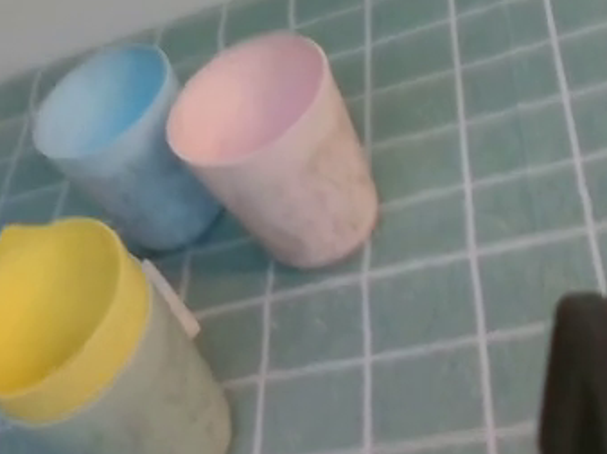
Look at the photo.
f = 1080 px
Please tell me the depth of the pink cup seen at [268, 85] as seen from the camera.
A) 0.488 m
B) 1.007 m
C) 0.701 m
A) 0.488 m
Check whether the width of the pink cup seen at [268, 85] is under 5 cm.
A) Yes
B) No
B) No
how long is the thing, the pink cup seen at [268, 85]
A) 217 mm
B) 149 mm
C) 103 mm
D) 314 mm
C) 103 mm
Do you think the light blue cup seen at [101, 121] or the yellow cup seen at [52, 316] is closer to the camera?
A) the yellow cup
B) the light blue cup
A) the yellow cup
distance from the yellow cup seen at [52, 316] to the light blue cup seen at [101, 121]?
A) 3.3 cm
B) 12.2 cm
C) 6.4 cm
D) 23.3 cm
B) 12.2 cm
